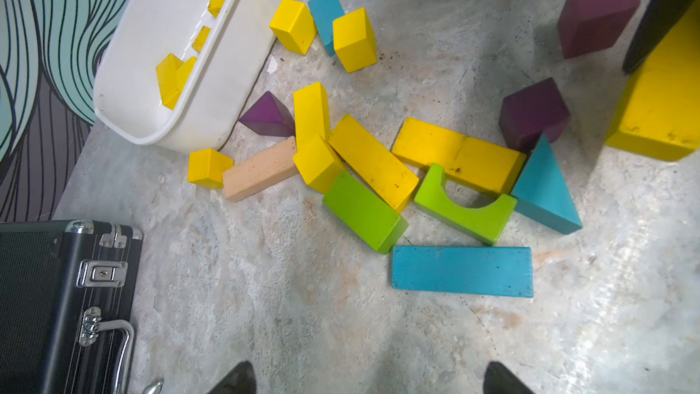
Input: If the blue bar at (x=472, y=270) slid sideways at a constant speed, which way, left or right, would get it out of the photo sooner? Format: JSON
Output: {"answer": "right"}
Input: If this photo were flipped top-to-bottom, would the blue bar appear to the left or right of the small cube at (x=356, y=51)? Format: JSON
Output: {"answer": "right"}
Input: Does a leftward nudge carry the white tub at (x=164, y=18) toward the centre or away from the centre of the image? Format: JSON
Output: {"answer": "away from the centre"}
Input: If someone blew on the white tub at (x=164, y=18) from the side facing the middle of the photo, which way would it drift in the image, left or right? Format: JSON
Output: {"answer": "left"}
